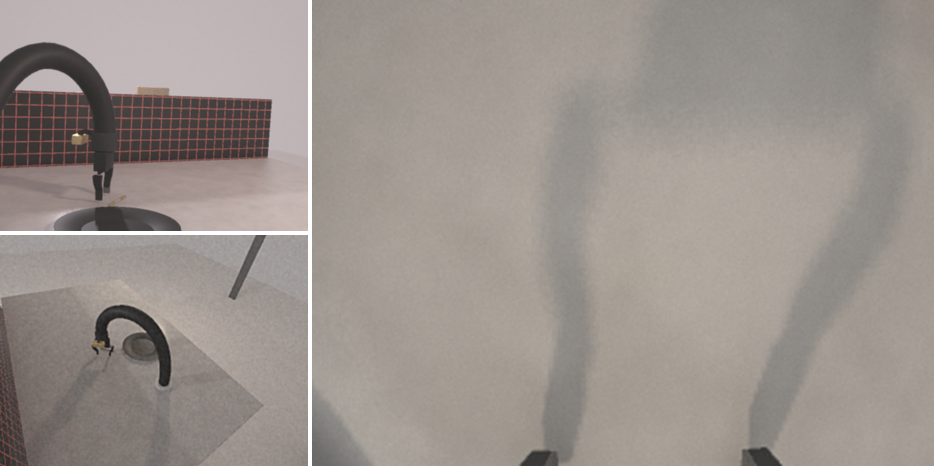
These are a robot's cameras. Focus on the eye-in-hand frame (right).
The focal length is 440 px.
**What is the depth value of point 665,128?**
144 millimetres

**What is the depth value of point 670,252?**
141 millimetres

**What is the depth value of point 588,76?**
147 millimetres

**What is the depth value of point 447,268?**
143 millimetres

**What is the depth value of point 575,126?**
145 millimetres

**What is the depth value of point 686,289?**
140 millimetres

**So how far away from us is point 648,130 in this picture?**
144 millimetres

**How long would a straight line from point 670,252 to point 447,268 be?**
76 millimetres

